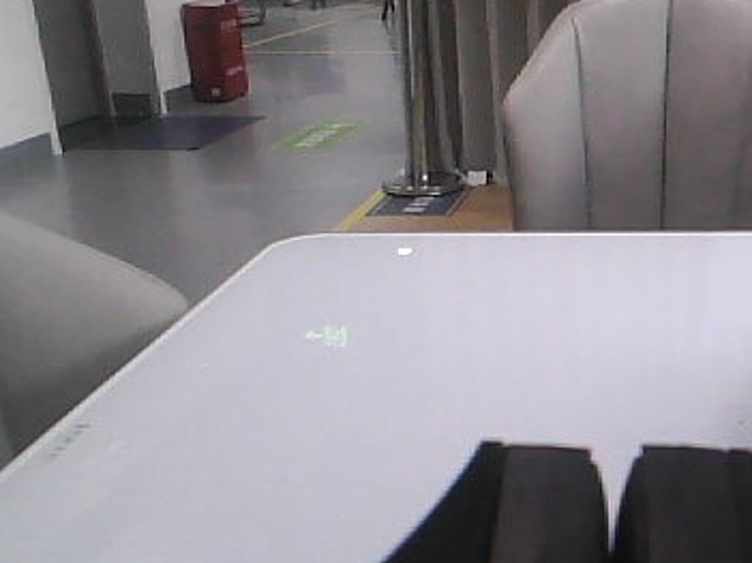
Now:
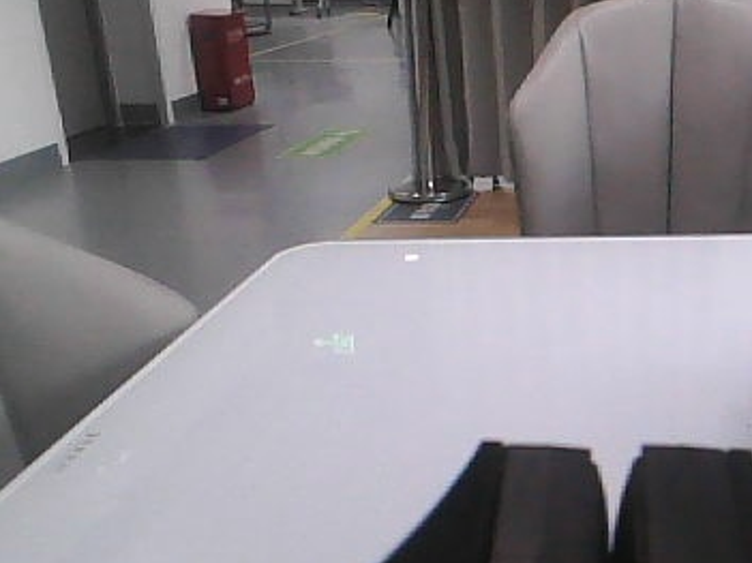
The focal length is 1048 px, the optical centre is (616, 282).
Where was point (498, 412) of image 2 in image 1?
[491, 408]
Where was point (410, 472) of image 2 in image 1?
[401, 466]
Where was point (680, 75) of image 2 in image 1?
[675, 71]
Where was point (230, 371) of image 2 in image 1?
[221, 364]
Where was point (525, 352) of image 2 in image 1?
[518, 347]
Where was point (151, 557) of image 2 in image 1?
[140, 550]
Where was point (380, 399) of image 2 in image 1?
[372, 393]
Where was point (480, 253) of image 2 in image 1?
[474, 248]
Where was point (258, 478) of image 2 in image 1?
[248, 471]
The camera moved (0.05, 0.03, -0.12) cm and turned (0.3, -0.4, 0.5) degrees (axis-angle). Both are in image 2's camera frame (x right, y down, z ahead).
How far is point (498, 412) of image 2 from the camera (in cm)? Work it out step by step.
In image 1: (491, 408)
Lens distortion: small
With the camera's turn undone = (491, 408) rotated by (-0.3, 0.4, -0.5) degrees = (499, 415)
Disparity in y = 415 - 412 = 3 px, too small to triangulate
Depth by eye ≈ 61.9 cm
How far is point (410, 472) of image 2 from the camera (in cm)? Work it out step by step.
In image 1: (401, 466)
Lens distortion: small
With the camera's turn undone = (401, 466) rotated by (-0.3, 0.4, -0.5) degrees = (410, 473)
Disparity in y = 473 - 472 = 1 px, too small to triangulate
Depth by eye ≈ 55.2 cm
